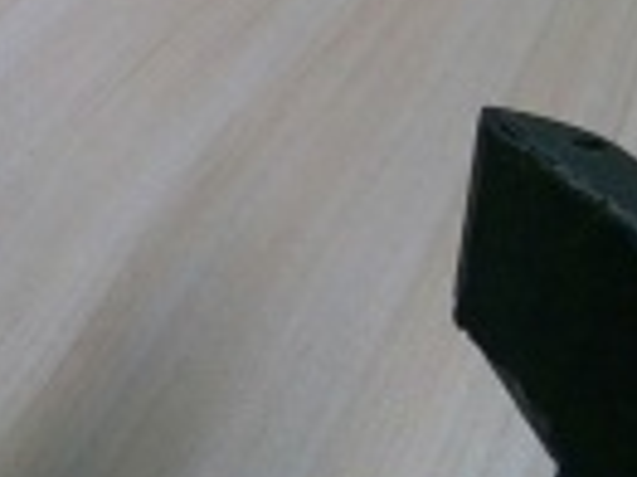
lens-to-point (440,41) distance = 21.0 cm.
lens-to-point (605,265) distance = 8.8 cm.
lens-to-point (294,172) distance = 18.3 cm.
